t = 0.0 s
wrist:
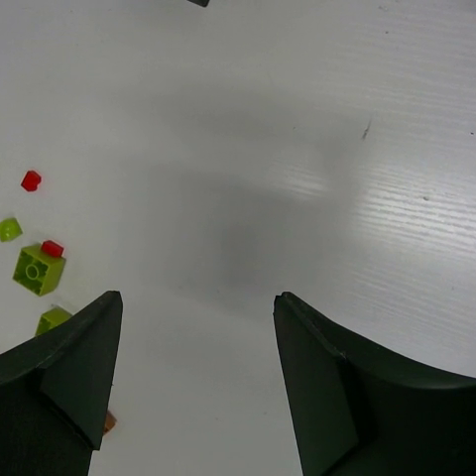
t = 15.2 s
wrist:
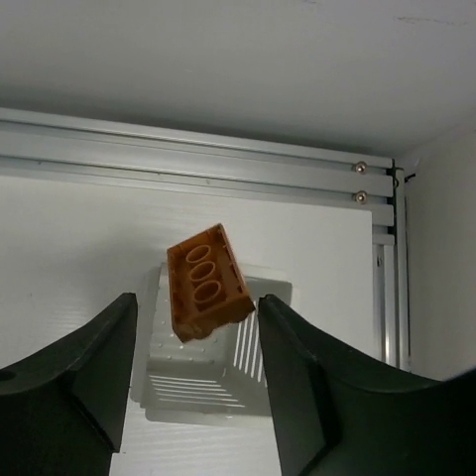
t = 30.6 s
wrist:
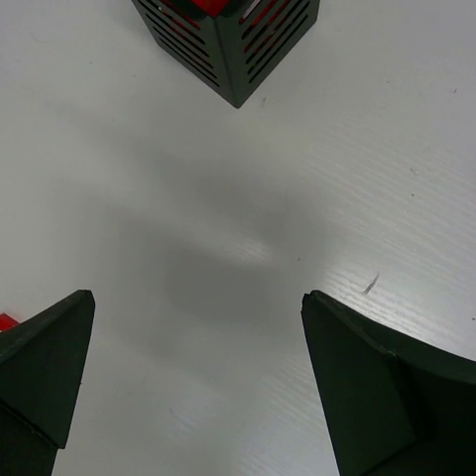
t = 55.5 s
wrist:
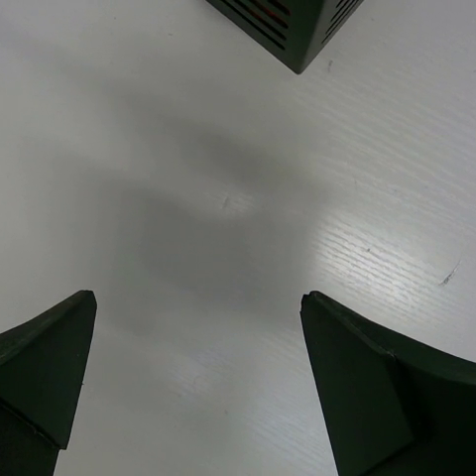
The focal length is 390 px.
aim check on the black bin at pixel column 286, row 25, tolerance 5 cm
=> No
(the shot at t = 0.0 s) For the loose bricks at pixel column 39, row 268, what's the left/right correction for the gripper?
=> 13.5 cm to the left
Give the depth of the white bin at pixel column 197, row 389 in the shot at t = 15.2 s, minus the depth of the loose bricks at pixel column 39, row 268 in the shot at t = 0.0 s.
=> -6.6 cm
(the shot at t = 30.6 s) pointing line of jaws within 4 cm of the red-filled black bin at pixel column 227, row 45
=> No
